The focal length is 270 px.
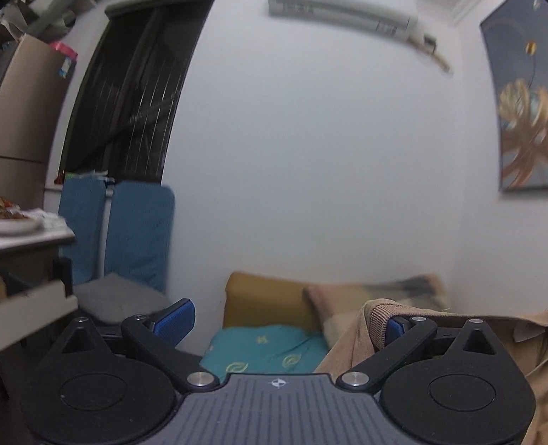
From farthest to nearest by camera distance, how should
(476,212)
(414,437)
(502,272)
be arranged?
(476,212) > (502,272) > (414,437)

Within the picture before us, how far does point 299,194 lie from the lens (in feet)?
3.59

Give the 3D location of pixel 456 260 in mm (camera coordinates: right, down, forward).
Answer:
(900, 175, 1069)

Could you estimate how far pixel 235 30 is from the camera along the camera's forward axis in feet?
3.53

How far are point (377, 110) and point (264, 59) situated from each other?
57.5 cm

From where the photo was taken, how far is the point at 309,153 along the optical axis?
1089 millimetres

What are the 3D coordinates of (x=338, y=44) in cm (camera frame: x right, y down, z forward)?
(30.9, -89.1, 106.0)

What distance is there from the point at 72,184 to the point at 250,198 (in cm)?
98.1

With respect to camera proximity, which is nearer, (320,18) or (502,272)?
(502,272)

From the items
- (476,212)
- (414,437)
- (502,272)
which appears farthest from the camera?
(476,212)

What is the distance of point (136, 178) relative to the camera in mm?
1203

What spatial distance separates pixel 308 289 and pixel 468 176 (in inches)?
38.87

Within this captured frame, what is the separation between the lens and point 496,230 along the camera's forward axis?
852mm

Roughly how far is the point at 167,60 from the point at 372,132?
45.90 inches

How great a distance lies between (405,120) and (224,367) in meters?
1.24

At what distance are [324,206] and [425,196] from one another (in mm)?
487

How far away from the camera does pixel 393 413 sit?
42 mm

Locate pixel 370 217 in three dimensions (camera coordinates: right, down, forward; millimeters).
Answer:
(415, -23, 1084)

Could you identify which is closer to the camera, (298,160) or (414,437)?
(414,437)

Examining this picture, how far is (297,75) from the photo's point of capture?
1.08m

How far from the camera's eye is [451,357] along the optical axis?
0.06 meters

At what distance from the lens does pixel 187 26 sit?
1138 millimetres

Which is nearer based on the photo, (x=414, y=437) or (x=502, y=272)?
(x=414, y=437)
